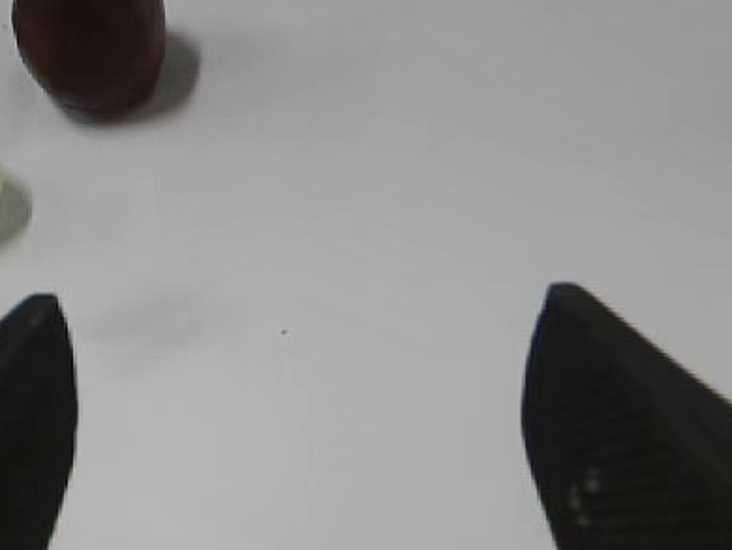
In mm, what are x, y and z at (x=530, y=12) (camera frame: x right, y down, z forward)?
(84, -133, 463)

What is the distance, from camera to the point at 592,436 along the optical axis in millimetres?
103

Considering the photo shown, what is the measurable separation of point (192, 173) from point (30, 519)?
332 millimetres

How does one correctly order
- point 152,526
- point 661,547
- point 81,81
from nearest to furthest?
point 661,547 → point 152,526 → point 81,81

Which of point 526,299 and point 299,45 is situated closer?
point 526,299

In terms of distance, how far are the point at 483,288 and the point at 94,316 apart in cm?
16.5

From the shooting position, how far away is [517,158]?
41.9 centimetres

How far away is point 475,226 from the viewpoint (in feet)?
1.32

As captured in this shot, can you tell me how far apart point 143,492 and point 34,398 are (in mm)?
264

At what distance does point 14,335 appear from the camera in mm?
103

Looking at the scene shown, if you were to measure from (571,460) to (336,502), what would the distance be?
249mm

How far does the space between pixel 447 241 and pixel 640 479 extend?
12.17 inches

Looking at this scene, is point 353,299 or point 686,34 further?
point 686,34

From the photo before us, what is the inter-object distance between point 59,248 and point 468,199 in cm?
18.5

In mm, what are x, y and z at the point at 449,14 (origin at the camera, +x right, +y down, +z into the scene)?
(43, -134, 466)

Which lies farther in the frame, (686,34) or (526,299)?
(686,34)

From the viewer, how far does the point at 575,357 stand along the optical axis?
10.6 centimetres

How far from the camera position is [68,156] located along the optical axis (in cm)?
43.7

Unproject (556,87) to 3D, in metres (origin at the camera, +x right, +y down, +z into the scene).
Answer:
(0.091, -0.089, 0.438)

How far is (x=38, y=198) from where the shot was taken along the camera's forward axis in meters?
0.43

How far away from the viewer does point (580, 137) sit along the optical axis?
0.42 meters

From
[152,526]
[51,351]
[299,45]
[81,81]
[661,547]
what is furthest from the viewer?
[299,45]

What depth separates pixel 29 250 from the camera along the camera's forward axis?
412 millimetres
